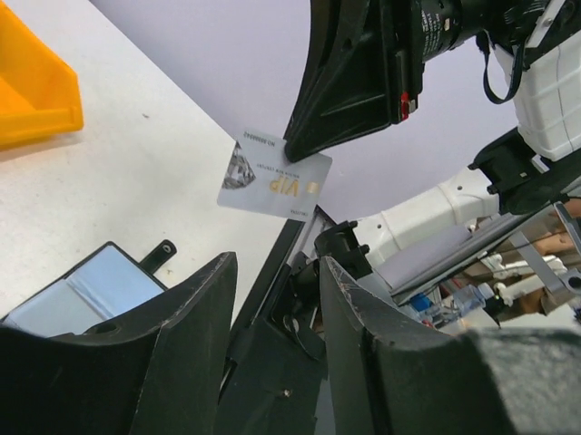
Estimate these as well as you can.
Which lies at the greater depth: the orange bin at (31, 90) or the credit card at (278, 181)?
The orange bin.

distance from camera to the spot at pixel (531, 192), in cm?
Approximately 44.3 cm.

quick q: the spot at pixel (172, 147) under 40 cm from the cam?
Nope.

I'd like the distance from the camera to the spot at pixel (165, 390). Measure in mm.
Approximately 69 mm.

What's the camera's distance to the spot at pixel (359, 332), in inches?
Approximately 2.8 in.

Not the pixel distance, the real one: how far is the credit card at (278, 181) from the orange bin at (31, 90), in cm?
Approximately 39.5 cm.

